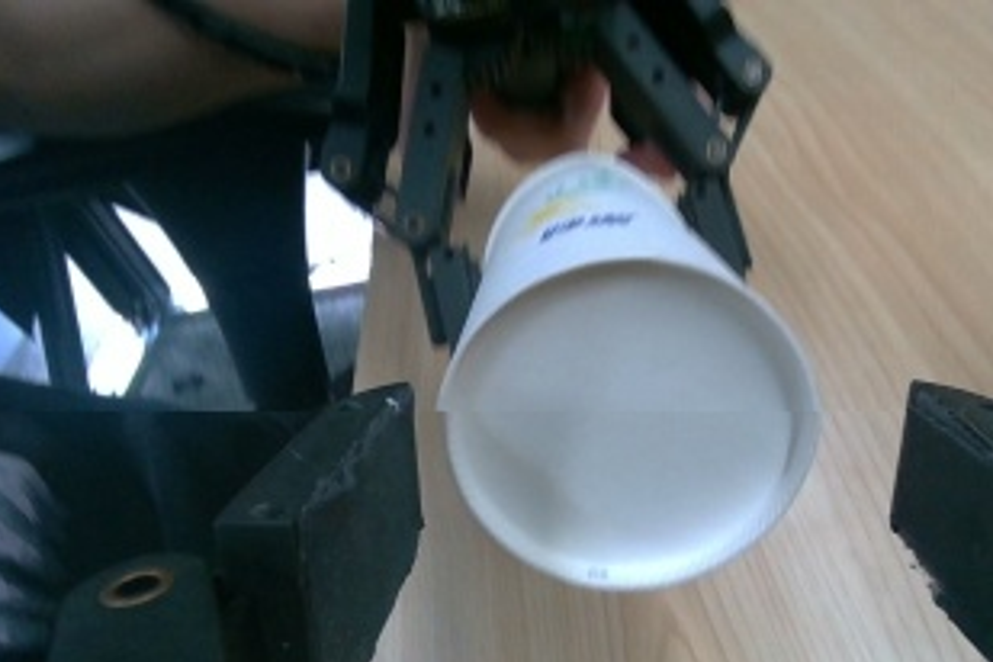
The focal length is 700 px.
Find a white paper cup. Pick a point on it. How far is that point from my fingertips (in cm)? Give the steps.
Where the fingertips would meet: pixel (651, 425), depth ≈ 11.2 cm
White paper cup: pixel (628, 403), depth ≈ 11.6 cm
Forward = object depth - fingertip depth = 11.6 - 11.2 = 0.4 cm
Right of the fingertips ≈ -0.4 cm
Down from the fingertips ≈ -0.3 cm
Straight-line distance = √(forward² + right² + down²) = √(0.4² + (-0.4)² + (-0.3)²) = 0.6 cm
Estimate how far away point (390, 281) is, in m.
0.316
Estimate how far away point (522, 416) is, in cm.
11.5
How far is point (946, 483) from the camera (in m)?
0.084
